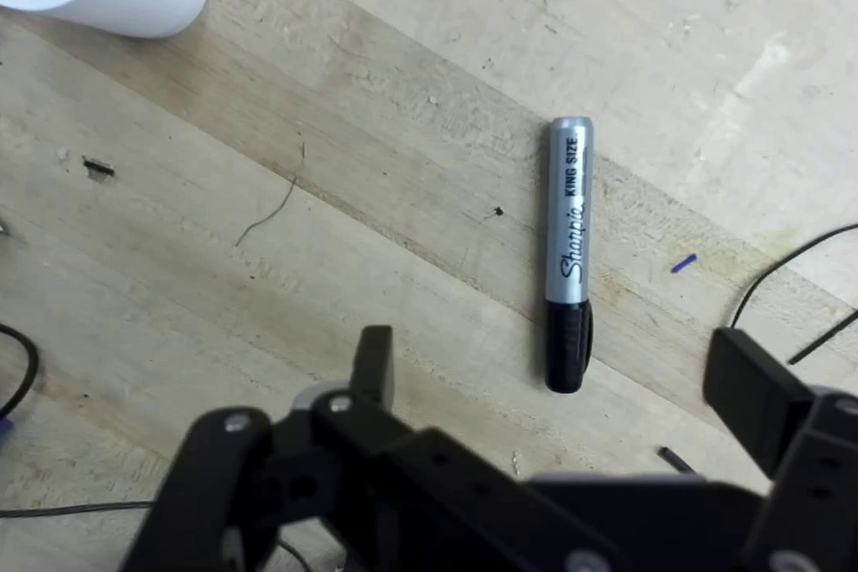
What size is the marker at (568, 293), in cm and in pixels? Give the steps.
Physical span ≈ 13.8 cm
Endpoints: (568, 392), (570, 117)
Span in the image = √((570 - 568)² + (392 - 117)²) = 275 px
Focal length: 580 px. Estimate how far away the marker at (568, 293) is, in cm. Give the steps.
Depth = focal length · physical span / span in the image = 580 · 13.8 / 275 = 29.1 cm
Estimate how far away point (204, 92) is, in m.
0.297
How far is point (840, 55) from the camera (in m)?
0.277
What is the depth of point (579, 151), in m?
0.274
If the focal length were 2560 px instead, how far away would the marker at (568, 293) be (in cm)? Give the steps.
Depth = focal length · physical span / span in the image = 2560 · 13.8 / 275 = 128.5 cm
